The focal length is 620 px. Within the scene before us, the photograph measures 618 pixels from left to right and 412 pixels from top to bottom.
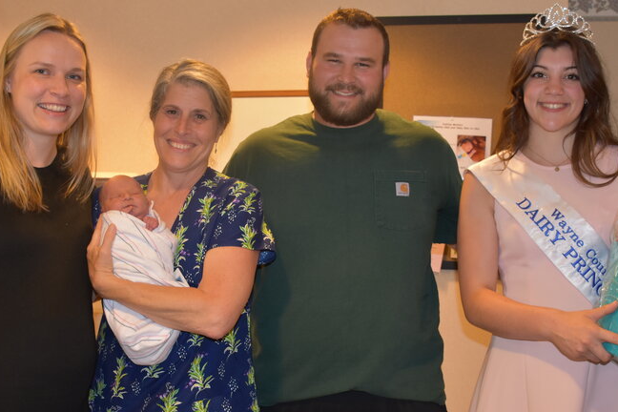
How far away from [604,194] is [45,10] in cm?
323

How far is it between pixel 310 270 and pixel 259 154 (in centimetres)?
40

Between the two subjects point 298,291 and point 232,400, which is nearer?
point 232,400

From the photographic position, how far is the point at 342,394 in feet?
5.60

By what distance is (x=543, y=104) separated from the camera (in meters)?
1.61

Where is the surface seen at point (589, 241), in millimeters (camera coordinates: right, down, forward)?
(708, 90, 1558)

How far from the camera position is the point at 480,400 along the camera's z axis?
158cm

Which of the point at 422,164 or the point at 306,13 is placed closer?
the point at 422,164

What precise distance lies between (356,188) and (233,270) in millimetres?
510

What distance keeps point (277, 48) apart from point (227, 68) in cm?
29

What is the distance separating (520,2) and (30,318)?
275 cm

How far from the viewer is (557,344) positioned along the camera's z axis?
4.61 feet

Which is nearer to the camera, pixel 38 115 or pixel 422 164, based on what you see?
pixel 38 115

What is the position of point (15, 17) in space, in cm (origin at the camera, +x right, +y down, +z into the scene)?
(-171, -110, 358)

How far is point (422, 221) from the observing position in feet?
5.94

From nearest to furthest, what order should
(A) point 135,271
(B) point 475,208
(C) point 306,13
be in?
(A) point 135,271, (B) point 475,208, (C) point 306,13

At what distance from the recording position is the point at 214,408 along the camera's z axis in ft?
4.67

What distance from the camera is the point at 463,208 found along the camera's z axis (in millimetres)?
1701

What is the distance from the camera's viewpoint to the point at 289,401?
5.59 feet

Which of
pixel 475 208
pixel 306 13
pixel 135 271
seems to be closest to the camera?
pixel 135 271

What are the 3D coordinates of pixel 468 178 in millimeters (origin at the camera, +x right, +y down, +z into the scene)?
(444, -75, 1714)

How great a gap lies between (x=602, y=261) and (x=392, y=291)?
544mm

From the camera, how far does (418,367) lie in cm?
172
